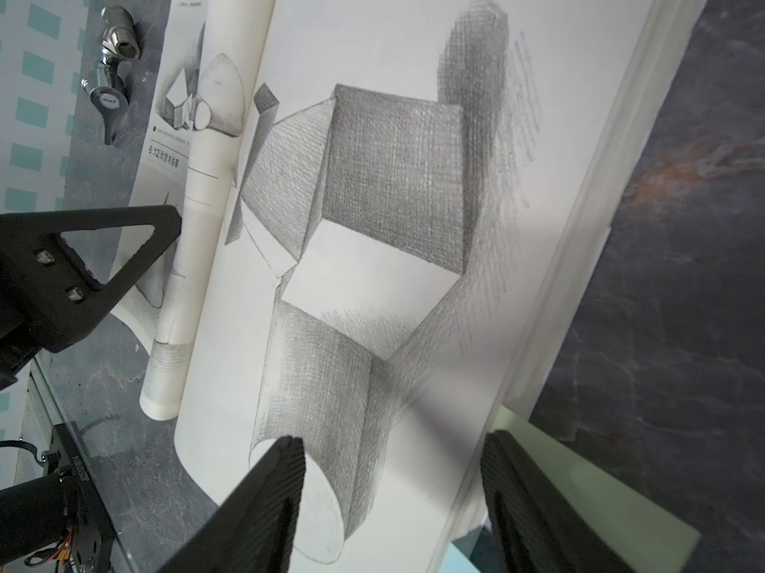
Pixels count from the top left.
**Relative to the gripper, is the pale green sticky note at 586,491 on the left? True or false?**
False.

